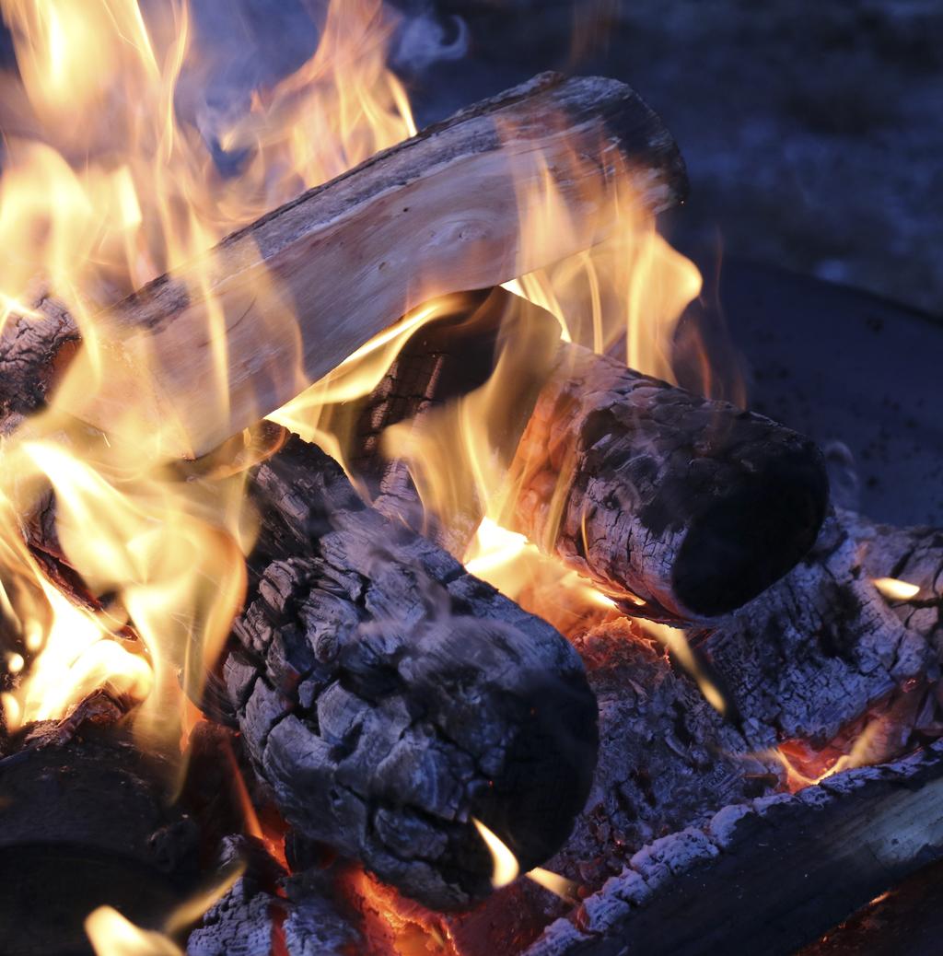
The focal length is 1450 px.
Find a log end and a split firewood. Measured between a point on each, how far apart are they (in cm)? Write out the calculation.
Log end: pixel (413, 719), depth ≈ 54.7 cm
Split firewood: pixel (610, 460), depth ≈ 67.8 cm
Offset across the image ≈ 13.2 cm
Depth offset = 67.8 − 54.7 = 13.1 cm
Total distance = √(offset across the image² + depth offset²) = √(13.2² + 13.1²) = 18.6 cm
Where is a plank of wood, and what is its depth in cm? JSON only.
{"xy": [371, 255], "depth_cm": 65.6}
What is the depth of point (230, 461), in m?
0.647
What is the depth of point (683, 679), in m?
0.723
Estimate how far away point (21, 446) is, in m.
0.672
